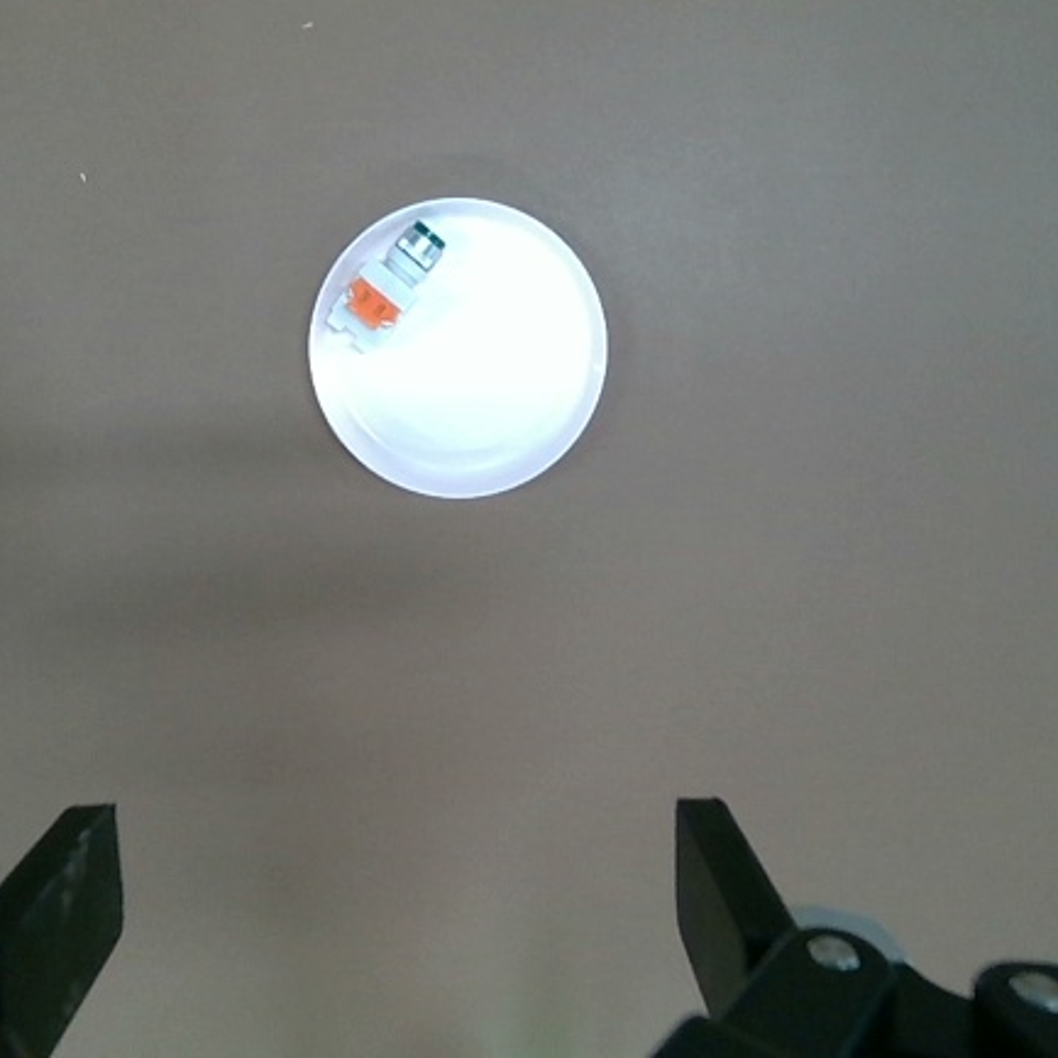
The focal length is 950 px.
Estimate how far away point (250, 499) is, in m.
0.617
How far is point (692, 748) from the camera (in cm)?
64.5
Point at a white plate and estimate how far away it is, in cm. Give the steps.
Position in the image: (480, 392)
Opposite edges: (456, 199), (456, 497)
Span in pixels = 497 - 199 = 298 px
Real span ≈ 18.4 cm
Distance from the camera = focal length * real span / span in pixels = 950 * 18.4 / 298 = 58.7 cm
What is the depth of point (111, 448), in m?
0.612
